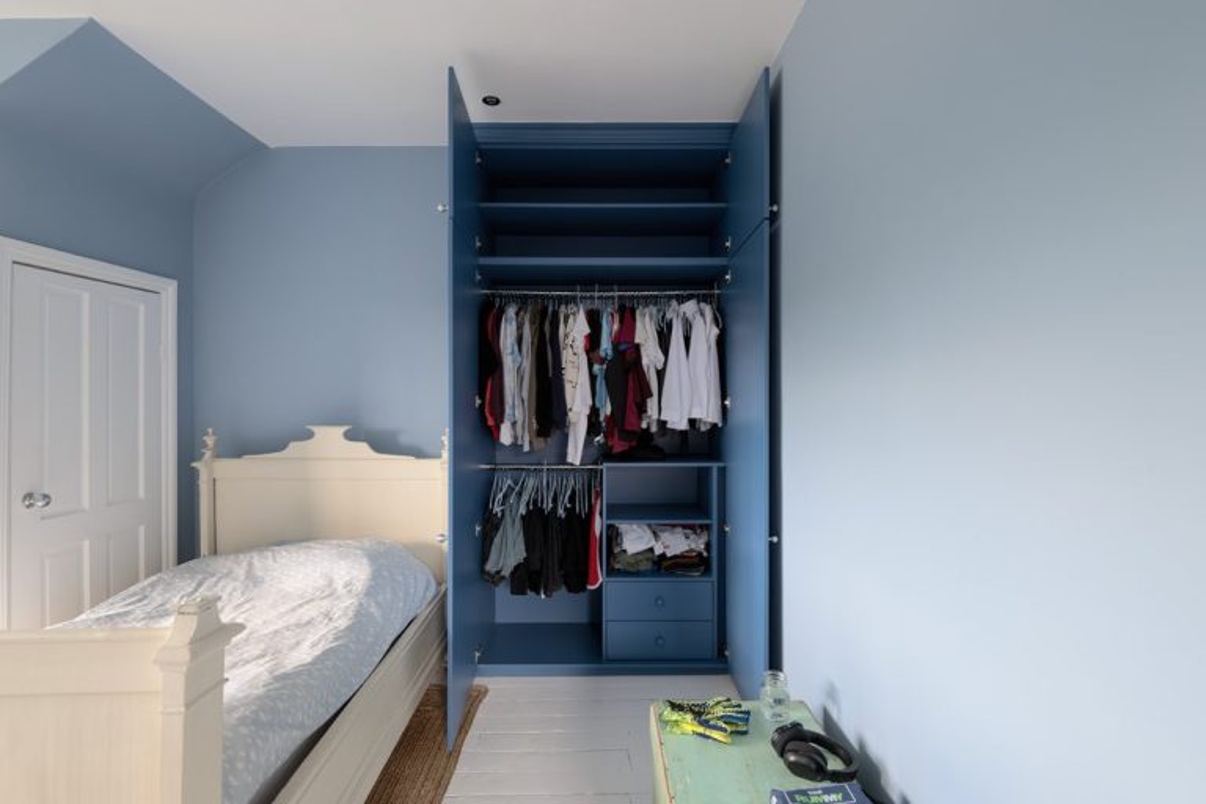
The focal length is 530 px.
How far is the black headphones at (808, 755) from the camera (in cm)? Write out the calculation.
Opposite edges: (770, 737), (856, 776)
Actual size ≈ 22.3 cm
Size in pixels = √((856 - 770)² + (776 - 737)²) = 94 px
Depth = focal length × actual size / size in pixels = 530 × 22.3 / 94 = 125.7 cm
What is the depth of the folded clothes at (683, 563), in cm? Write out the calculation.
Opposite edges: (657, 563), (709, 563)
Actual size ≈ 25.1 cm
Size in pixels = 709 - 657 = 52 px
Depth = focal length × actual size / size in pixels = 530 × 25.1 / 52 = 255.8 cm
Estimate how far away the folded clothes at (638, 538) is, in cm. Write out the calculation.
Opposite edges: (618, 540), (655, 540)
Actual size ≈ 17.9 cm
Size in pixels = 655 - 618 = 37 px
Depth = focal length × actual size / size in pixels = 530 × 17.9 / 37 = 256.4 cm
